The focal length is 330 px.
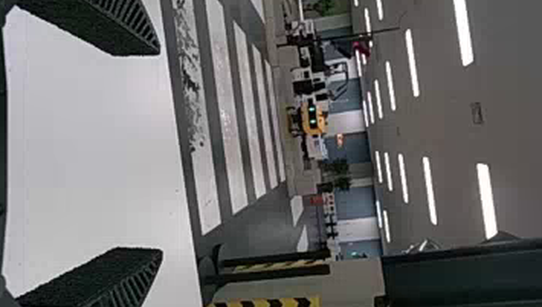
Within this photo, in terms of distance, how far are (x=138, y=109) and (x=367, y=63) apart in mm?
10084

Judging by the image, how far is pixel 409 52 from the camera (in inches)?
237.76

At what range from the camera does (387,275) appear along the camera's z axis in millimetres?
1428

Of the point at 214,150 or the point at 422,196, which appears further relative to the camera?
the point at 422,196

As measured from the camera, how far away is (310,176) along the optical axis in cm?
689.6

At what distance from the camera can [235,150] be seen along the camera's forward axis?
3488 mm

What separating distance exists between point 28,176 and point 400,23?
731.4 cm

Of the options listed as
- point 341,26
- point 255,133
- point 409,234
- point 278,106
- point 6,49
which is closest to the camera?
point 6,49

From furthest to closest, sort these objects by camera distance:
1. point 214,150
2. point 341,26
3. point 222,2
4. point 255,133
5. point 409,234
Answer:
point 341,26
point 409,234
point 255,133
point 222,2
point 214,150

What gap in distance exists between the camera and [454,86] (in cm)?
426.2

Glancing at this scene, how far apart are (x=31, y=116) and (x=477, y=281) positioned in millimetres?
1579

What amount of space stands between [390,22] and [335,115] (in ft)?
12.423

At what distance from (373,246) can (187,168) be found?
998.8cm

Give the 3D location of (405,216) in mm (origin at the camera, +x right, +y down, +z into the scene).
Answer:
(3456, 1609, 8380)

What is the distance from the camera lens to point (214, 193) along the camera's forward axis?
9.095 feet

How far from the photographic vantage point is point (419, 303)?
1353 mm

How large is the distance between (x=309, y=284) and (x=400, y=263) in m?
1.200

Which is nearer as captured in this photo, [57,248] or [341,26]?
[57,248]

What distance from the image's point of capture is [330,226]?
11286mm

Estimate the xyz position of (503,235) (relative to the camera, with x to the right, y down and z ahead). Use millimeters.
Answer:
(1151, 410, 1589)

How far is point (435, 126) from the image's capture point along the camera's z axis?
5243mm

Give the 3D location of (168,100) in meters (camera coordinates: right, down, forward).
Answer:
(-0.183, -0.096, 0.602)

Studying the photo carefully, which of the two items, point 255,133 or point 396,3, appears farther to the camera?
point 396,3
